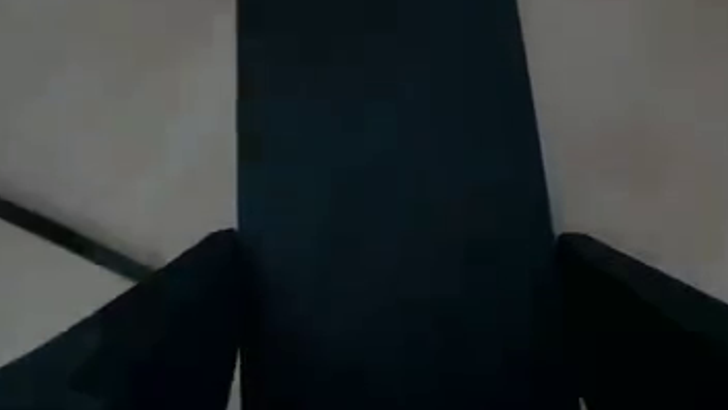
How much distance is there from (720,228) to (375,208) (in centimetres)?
9.7

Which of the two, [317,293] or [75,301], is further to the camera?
[75,301]

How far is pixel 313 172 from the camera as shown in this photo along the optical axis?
0.347ft

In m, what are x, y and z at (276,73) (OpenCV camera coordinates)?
(-0.015, -0.022, 0.110)

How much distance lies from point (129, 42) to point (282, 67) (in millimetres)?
93

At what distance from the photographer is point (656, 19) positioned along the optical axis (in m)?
0.165

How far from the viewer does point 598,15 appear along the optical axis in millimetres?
167

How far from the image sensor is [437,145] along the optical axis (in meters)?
0.106

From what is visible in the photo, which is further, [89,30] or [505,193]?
[89,30]

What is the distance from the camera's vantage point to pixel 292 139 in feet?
0.352

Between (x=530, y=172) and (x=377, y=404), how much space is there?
4.1 centimetres

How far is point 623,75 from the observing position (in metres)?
0.165

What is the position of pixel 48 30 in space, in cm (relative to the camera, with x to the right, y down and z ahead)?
(-9.2, -5.1, 18.7)

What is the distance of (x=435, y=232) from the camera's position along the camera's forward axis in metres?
0.103

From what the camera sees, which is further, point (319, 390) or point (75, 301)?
point (75, 301)

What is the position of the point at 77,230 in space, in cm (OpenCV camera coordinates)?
(-7.8, 0.7, 18.0)

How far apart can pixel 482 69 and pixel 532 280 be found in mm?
34

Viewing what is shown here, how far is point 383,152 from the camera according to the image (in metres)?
0.106

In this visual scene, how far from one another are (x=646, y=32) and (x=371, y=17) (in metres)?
0.087

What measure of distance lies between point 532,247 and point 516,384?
0.020m

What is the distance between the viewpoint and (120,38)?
184mm
